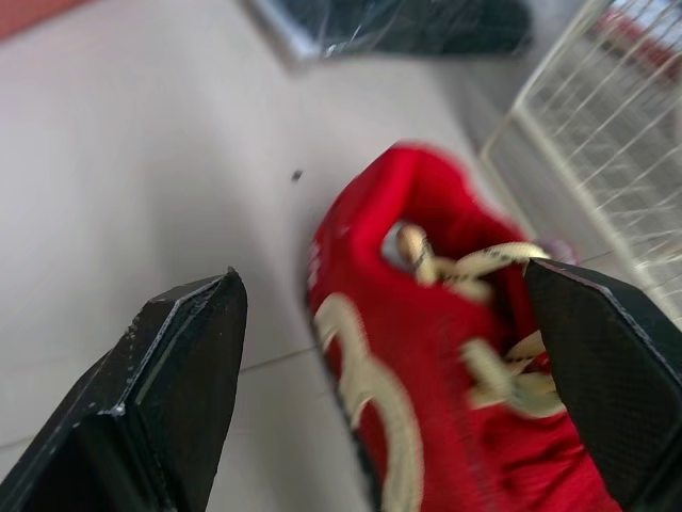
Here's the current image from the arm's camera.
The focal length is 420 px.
[INFO] pixel 160,324 distance from viewpoint (m): 0.067
[INFO] pixel 93,241 camera distance (m): 0.162
[INFO] farthest of pixel 357,330 and pixel 275,229: pixel 275,229
[INFO] pixel 438,176 depth from viewpoint (m): 0.144
[INFO] range to pixel 633,309 (m): 0.068
